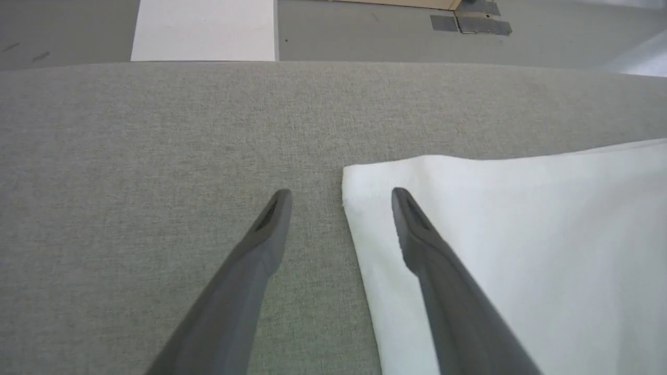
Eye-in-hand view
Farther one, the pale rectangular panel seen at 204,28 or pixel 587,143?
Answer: the pale rectangular panel seen at 204,28
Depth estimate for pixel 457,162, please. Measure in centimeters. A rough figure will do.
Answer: 17 cm
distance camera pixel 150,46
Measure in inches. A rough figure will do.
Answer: 16 in
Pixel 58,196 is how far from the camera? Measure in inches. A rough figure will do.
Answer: 6 in
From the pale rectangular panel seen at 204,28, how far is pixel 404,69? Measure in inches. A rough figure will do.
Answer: 15 in
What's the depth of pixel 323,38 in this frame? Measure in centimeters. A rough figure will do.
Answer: 61 cm
